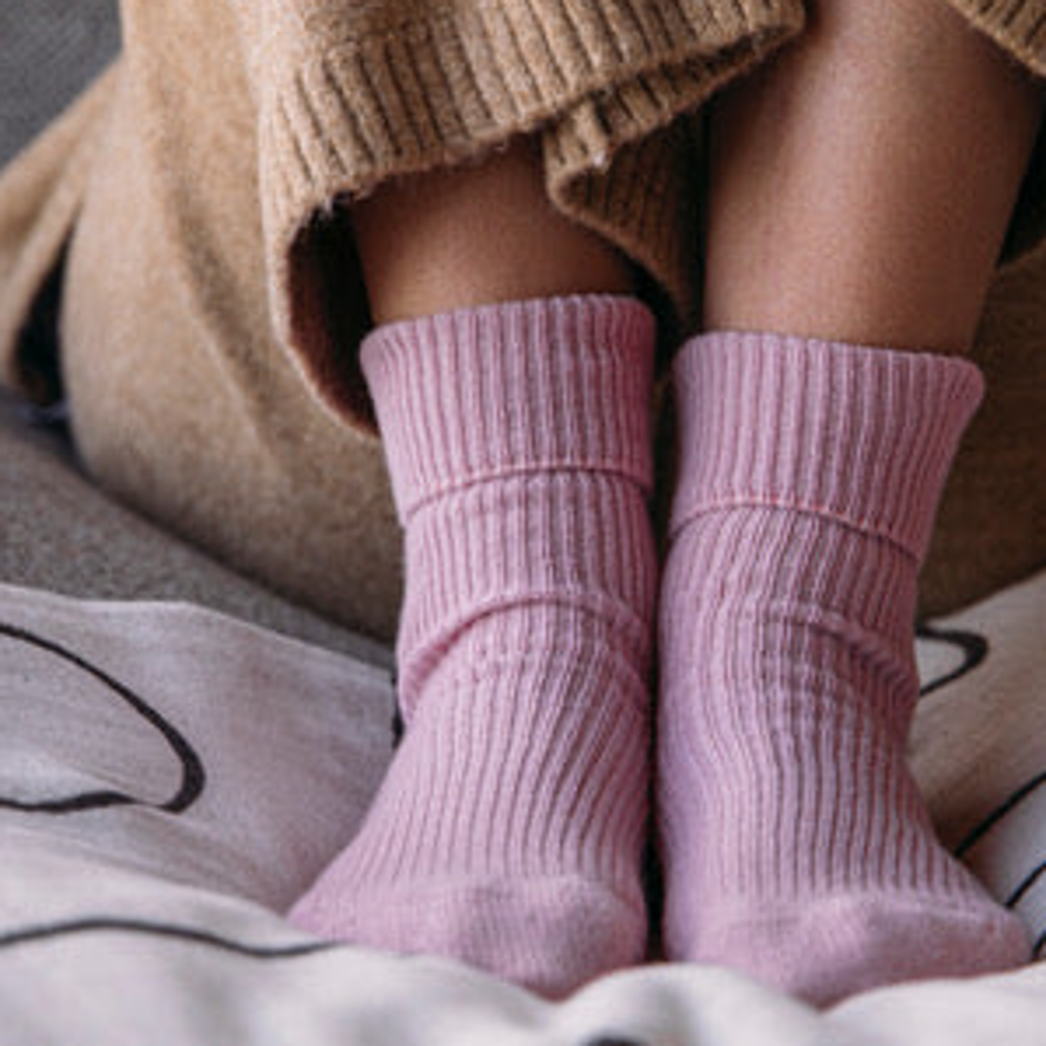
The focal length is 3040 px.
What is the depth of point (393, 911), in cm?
84.4
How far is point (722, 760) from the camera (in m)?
0.894
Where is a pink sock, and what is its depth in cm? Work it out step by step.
Location: (512, 648)
Endpoints: (498, 970), (533, 306)
Size in pixels = √((533 − 498)² + (970 − 306)²) = 665 px
True size ≈ 20.0 cm
Depth = focal length × true size ÷ size in pixels = 3040 × 20.0 ÷ 665 = 91.4 cm
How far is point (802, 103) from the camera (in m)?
0.952
